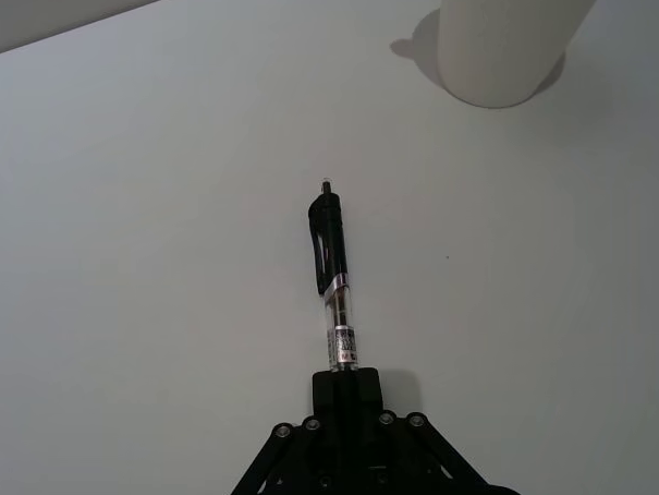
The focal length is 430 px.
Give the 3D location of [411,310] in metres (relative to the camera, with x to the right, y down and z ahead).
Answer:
(0.037, 0.028, 0.196)

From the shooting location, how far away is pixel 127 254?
203mm

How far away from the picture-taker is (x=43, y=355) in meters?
0.184

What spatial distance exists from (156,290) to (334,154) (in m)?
0.112

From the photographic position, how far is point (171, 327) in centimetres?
19.1

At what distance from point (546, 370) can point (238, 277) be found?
0.144m

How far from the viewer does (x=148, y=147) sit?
22.8 centimetres

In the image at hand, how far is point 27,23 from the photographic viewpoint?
0.885 ft

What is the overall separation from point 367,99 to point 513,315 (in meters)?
0.139

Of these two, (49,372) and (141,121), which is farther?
(141,121)

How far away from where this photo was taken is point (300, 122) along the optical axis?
0.236 metres

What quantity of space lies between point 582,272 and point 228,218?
17.4cm

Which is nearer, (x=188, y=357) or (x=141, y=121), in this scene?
(x=188, y=357)

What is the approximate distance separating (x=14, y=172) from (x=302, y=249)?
0.510 ft

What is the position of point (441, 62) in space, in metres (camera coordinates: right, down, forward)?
(0.064, -0.105, 0.242)

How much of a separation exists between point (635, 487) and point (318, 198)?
0.176 metres

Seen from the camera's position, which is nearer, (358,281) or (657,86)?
(358,281)

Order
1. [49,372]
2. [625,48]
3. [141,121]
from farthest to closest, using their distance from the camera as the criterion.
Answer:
[625,48] → [141,121] → [49,372]

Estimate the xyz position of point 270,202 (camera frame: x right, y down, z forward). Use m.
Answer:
(-0.030, -0.023, 0.216)

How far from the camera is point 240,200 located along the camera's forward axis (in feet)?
0.709

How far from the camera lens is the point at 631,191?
0.224 meters

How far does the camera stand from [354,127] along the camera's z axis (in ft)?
0.772

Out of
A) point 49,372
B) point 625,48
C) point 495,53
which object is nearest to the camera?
point 49,372
